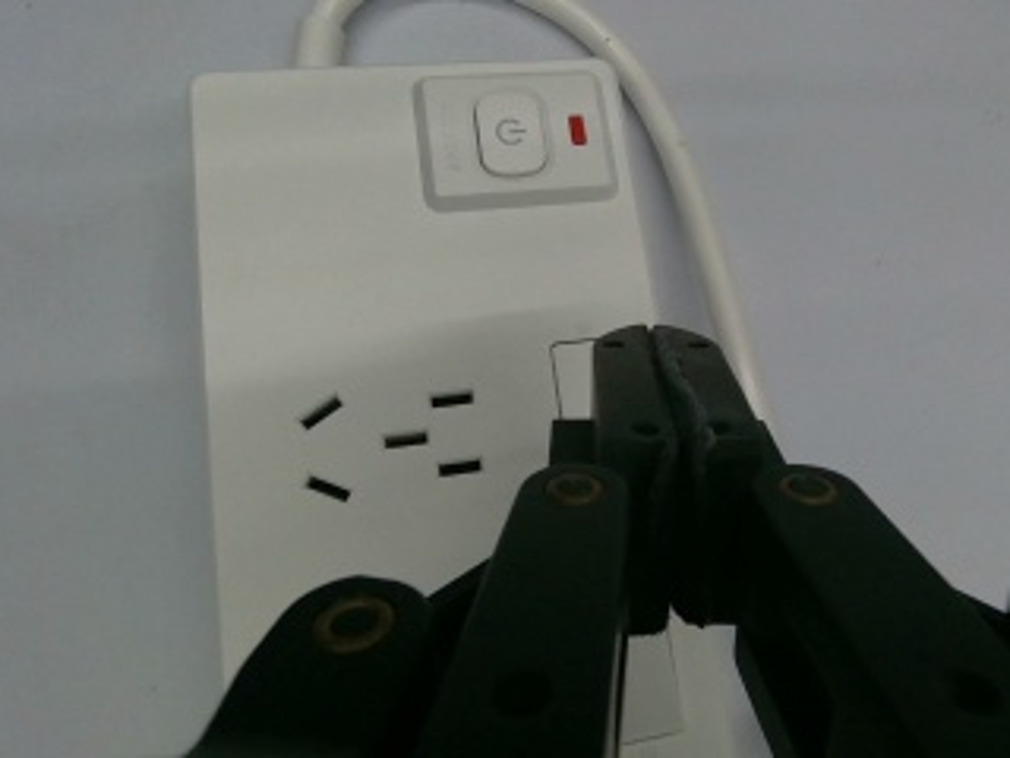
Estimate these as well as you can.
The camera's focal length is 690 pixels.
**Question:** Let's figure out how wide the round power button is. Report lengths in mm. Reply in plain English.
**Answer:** Side to side, the width of the round power button is about 13 millimetres.

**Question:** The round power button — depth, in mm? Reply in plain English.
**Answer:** Seen from the camera, the round power button lies at a depth of 136 millimetres.

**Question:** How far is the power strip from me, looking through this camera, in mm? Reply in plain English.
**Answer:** The depth of the power strip is 128 millimetres.

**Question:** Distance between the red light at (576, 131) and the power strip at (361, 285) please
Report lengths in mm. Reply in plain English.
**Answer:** The actual distance between the red light and the power strip is close to 53 millimetres.

